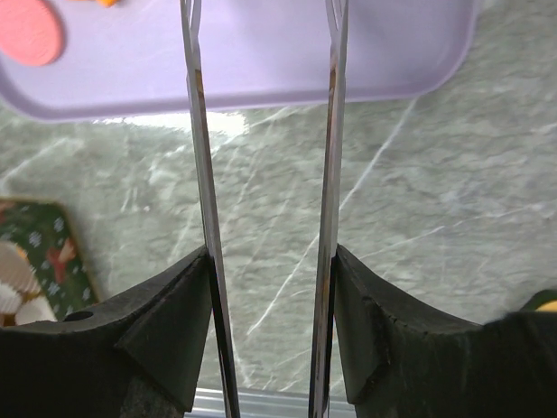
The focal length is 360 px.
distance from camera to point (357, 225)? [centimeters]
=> Maybe 29.4 cm.
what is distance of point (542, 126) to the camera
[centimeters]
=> Somewhere near 24.0 cm.
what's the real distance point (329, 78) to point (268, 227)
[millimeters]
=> About 131 mm, straight-line.
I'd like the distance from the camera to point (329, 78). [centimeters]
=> Roughly 22.9 cm.
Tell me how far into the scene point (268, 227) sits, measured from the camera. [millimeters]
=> Around 302 mm.
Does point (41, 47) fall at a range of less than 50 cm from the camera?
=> yes
